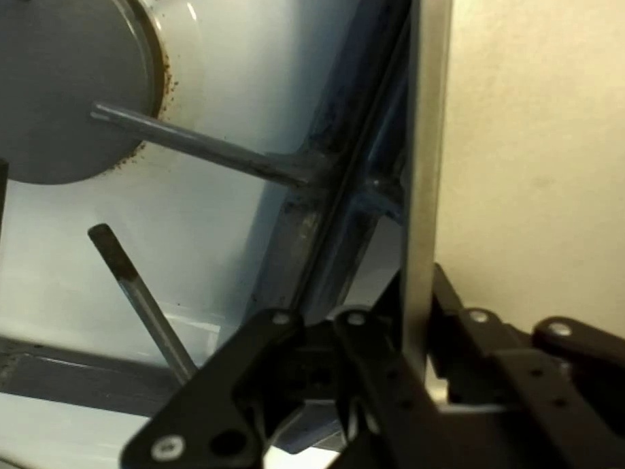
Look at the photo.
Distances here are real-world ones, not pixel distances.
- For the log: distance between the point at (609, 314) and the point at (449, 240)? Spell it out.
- seven centimetres
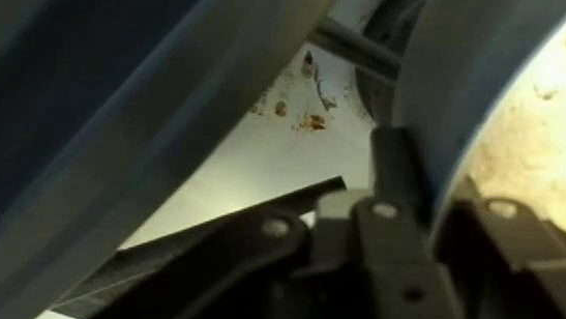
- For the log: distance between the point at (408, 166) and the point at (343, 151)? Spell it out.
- twelve centimetres
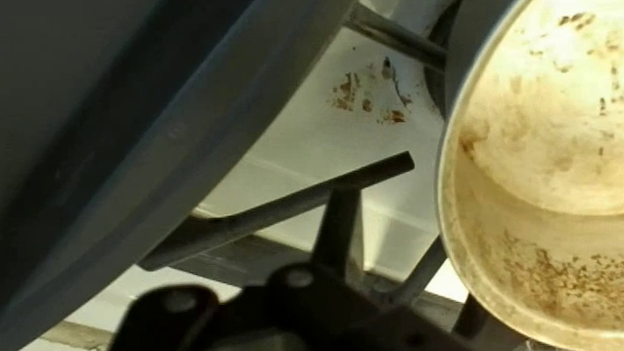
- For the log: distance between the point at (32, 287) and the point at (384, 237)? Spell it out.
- fifteen centimetres
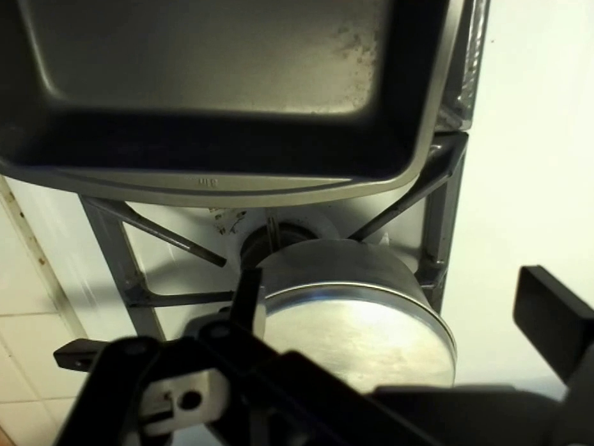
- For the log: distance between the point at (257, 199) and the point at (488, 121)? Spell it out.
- seventeen centimetres
